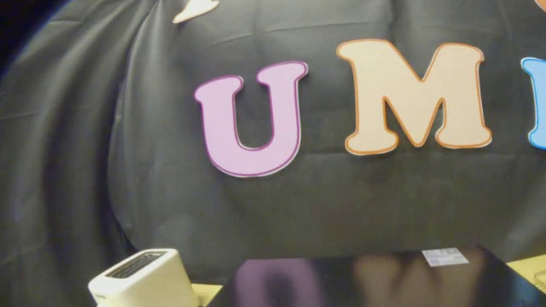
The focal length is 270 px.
> Where along the depth axis is the toaster oven located at (379, 304), counting from the camera? Answer in mm. Digits only.
176
> Looking at this photo, what's the depth of the spot at pixel (285, 218)? Answer in mm. Digits only.
604
> between the spot at pixel (449, 293) and the spot at pixel (232, 173) which is further from camera
spot at pixel (232, 173)
> Compared with the spot at pixel (159, 280), is the spot at pixel (348, 168) closer to the camera? Reply YES or NO.
NO.
> Can you estimate how far the spot at pixel (285, 218) is from the toaster oven located at (379, 304)? Answer in mm. Digits only.
433
> how far away is the spot at pixel (291, 274) from the camera in this shot
Answer in mm. Digits only.
268
